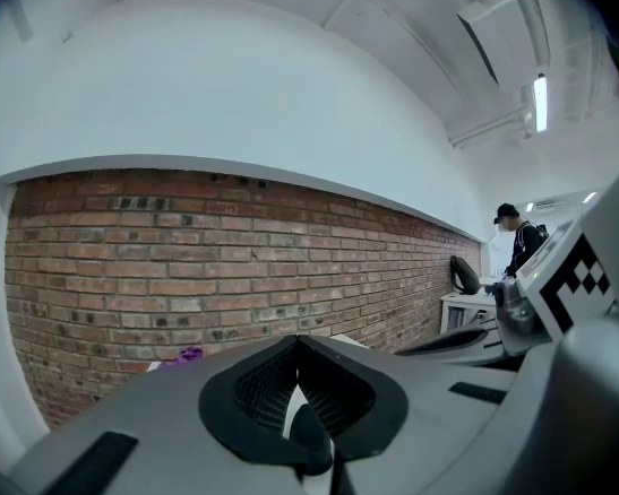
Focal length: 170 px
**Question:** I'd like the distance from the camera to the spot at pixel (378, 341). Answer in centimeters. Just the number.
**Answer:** 92.7

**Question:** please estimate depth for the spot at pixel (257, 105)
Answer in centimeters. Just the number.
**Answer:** 52.9

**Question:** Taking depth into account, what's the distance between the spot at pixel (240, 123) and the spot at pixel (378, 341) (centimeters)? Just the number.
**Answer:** 127.4

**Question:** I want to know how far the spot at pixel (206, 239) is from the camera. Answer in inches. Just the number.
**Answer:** 21.4

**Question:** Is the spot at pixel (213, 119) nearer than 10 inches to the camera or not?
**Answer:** no

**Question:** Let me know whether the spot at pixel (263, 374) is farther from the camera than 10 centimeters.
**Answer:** no

